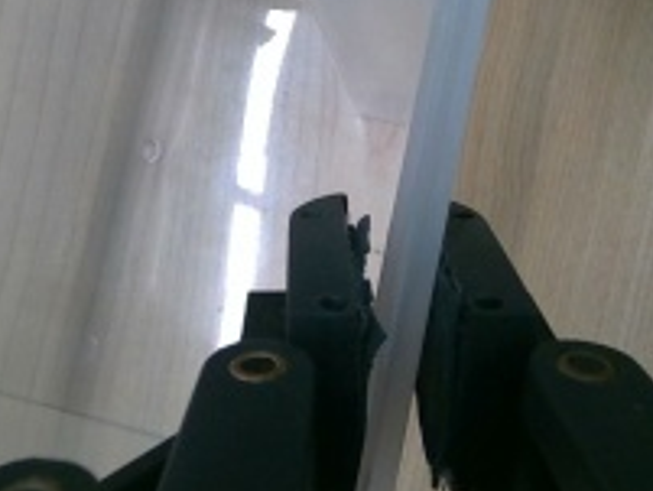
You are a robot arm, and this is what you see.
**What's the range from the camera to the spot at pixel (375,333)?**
~8.5 centimetres

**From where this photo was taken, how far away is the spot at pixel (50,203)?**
~18.9 centimetres

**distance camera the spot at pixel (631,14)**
~17.3 centimetres

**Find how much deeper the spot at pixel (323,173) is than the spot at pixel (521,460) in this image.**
~10.4 centimetres

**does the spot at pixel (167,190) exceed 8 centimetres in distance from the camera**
yes

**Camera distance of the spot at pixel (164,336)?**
~18.6 centimetres

